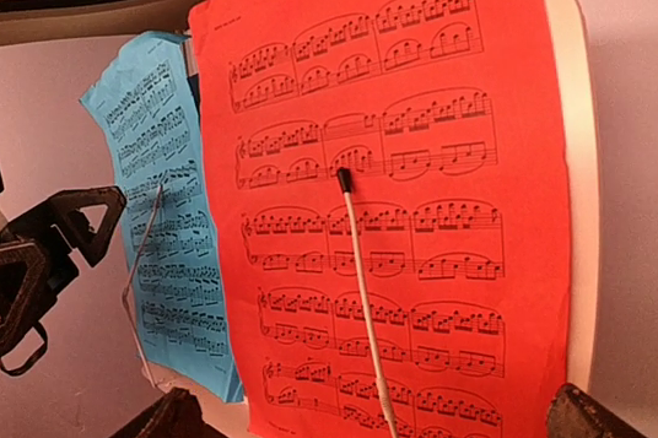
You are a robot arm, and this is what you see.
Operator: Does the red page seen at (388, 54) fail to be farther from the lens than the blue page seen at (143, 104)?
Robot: yes
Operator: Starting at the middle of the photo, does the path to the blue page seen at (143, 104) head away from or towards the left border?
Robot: towards
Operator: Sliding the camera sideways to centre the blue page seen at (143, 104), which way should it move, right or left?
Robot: left
